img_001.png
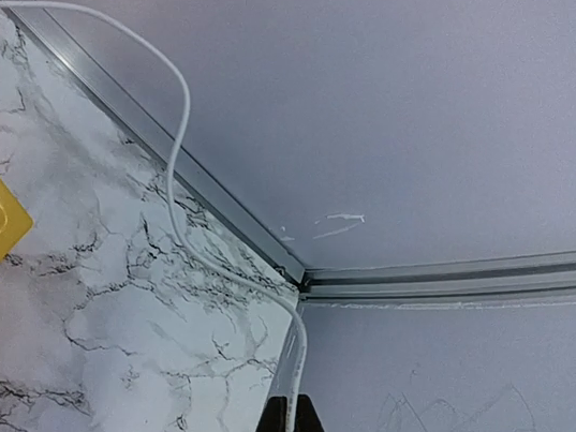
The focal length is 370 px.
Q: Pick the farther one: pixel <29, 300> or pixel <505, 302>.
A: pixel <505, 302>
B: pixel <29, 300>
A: A: pixel <505, 302>
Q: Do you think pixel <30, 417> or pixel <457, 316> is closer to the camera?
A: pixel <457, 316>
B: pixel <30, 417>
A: B: pixel <30, 417>
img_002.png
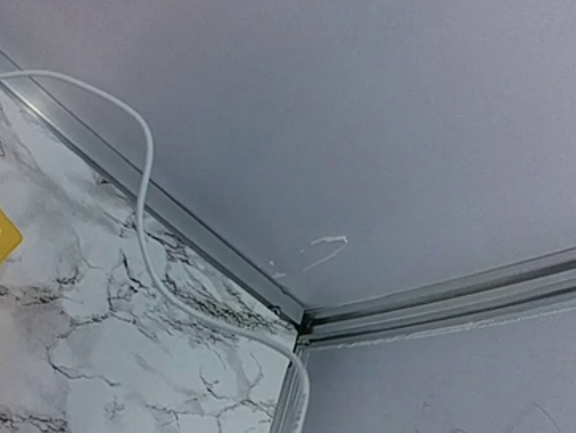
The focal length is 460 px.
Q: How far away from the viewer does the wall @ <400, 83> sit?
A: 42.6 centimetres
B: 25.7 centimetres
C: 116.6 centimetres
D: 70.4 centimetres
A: B: 25.7 centimetres
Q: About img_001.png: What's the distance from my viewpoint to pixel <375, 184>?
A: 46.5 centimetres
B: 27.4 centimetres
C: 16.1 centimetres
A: B: 27.4 centimetres
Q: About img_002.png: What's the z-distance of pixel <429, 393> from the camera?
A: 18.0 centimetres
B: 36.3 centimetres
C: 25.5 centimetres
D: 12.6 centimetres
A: B: 36.3 centimetres
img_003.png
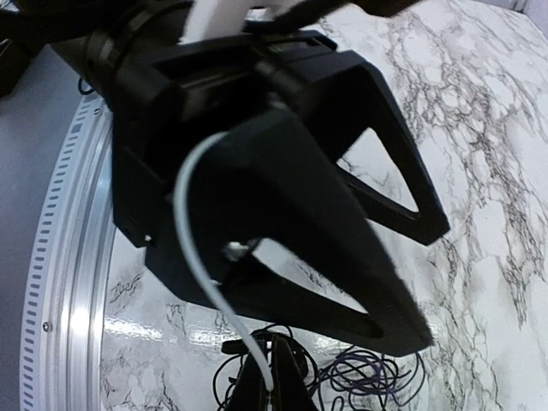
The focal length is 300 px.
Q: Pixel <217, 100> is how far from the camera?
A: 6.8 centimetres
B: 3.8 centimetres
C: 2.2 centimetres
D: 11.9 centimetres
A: A: 6.8 centimetres
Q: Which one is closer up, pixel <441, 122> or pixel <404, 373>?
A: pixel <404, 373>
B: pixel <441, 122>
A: A: pixel <404, 373>
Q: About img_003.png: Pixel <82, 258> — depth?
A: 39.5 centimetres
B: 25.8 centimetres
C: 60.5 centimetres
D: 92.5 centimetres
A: B: 25.8 centimetres
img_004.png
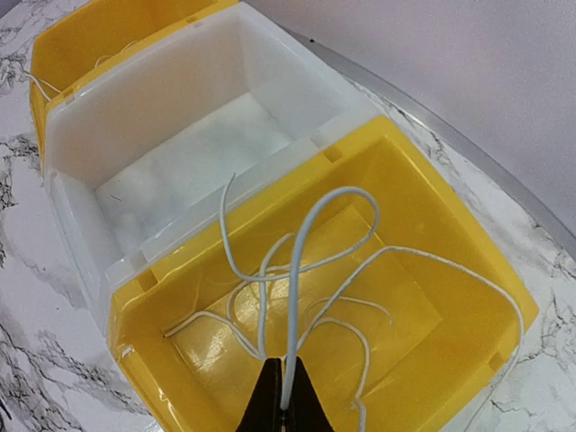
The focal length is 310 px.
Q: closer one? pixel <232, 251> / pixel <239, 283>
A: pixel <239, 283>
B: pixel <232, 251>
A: B: pixel <232, 251>
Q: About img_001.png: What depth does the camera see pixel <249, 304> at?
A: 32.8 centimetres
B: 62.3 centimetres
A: A: 32.8 centimetres
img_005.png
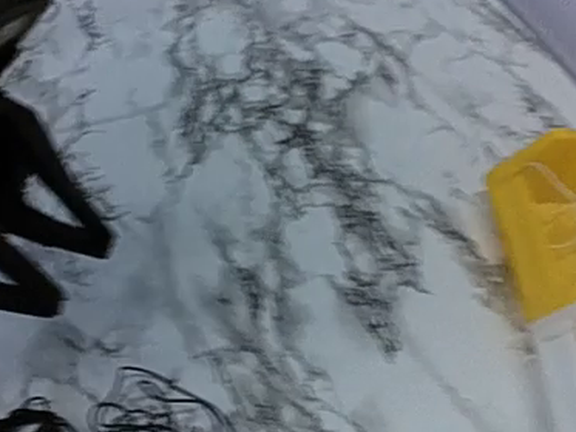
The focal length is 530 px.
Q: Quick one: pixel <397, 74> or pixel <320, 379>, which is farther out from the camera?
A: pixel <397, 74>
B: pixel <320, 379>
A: A: pixel <397, 74>
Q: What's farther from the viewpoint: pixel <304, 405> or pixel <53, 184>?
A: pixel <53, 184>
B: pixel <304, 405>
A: B: pixel <304, 405>
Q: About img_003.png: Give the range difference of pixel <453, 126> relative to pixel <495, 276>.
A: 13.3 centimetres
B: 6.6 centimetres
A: B: 6.6 centimetres
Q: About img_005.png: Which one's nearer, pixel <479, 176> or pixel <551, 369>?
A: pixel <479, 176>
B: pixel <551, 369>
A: B: pixel <551, 369>
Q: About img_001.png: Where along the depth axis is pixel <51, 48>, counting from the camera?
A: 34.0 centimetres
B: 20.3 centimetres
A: B: 20.3 centimetres
